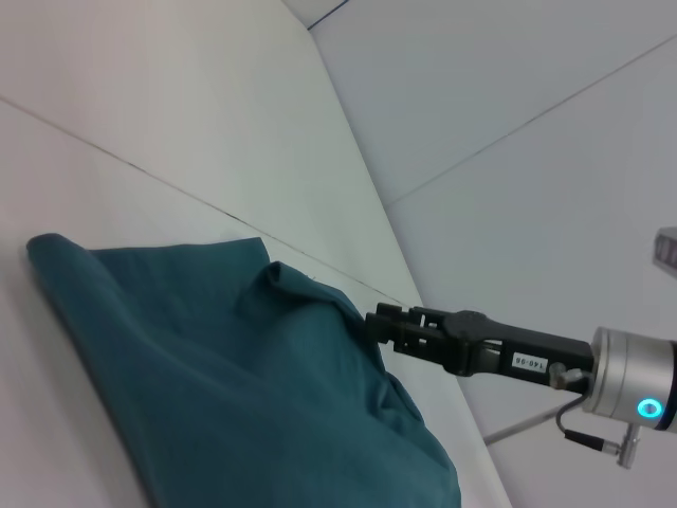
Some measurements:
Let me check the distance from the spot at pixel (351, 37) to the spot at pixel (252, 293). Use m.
My estimate is 0.764 meters.
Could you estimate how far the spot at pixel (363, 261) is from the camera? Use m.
Its depth is about 0.779 meters.
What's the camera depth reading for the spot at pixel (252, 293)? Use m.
That's 0.473 meters.
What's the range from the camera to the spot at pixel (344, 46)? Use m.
It's roughly 1.120 meters from the lens.
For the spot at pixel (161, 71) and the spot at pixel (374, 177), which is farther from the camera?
It's the spot at pixel (374, 177).
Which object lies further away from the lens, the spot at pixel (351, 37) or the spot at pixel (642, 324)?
I think the spot at pixel (351, 37).
